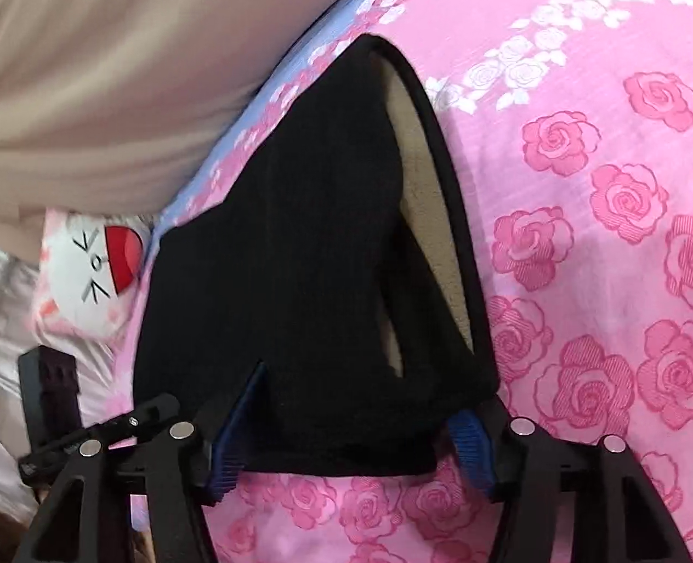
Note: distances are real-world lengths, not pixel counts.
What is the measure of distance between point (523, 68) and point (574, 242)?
11.0cm

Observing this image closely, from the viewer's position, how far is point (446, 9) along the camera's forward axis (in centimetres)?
21.6

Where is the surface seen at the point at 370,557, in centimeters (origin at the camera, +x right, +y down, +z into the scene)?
(0.9, 11.2, 10.3)

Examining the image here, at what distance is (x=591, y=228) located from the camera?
0.094 metres

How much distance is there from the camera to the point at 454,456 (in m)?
0.102

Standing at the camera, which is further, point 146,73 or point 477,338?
point 146,73

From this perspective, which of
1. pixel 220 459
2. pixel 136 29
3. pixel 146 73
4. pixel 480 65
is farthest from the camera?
pixel 146 73

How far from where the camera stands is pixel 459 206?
118 mm

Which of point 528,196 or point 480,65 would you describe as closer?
point 528,196

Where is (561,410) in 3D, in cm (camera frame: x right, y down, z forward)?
(6.6, 4.0, 8.4)

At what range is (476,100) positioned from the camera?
0.156 metres

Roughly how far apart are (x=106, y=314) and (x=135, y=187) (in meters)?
0.333

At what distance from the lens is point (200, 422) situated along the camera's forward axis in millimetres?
80

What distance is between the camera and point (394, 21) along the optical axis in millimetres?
272

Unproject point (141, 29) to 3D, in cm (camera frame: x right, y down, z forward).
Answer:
(-29.3, -35.4, 30.9)

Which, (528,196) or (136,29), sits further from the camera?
(136,29)

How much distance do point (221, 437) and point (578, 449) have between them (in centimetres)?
9.0

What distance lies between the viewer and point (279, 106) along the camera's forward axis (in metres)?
0.420

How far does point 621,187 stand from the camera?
0.088 meters

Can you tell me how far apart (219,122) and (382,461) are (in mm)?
637

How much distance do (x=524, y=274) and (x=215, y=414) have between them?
111 millimetres

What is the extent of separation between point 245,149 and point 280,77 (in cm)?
14.5

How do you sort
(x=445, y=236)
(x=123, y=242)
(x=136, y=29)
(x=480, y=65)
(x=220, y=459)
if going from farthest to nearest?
(x=123, y=242)
(x=136, y=29)
(x=480, y=65)
(x=445, y=236)
(x=220, y=459)
